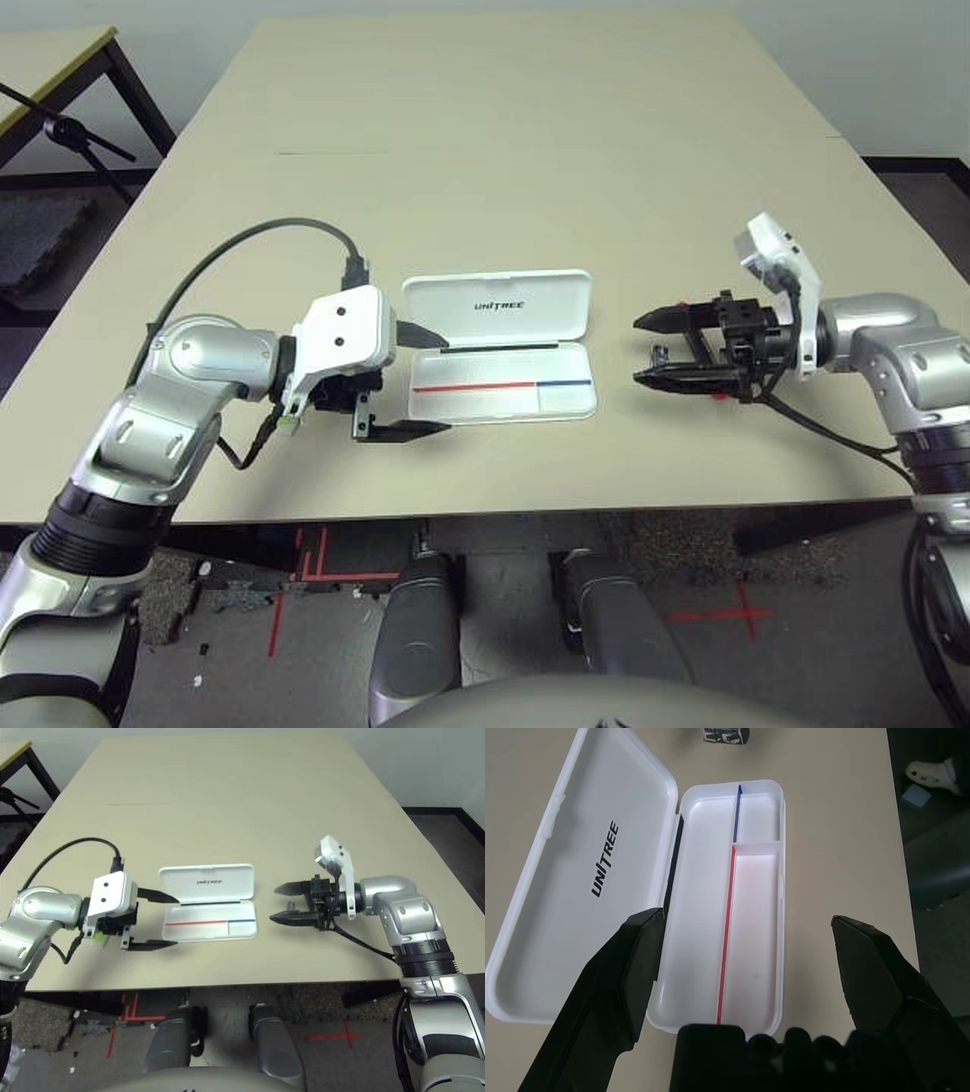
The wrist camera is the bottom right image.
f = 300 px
Find how much deeper pixel (746,810) is than the pencil case at (713,918) in this image.

1.3 in

how far away is the pencil case at (713,918) from pixel (870,933)

5.3 in

Answer this for the image: pixel (870,933) closer to the camera than pixel (637,834)? True or false?

true

Depth-wise, which is further back, pixel (757,795) or pixel (790,1012)?

pixel (757,795)

Find the depth of pixel (940,944).

33.4 in

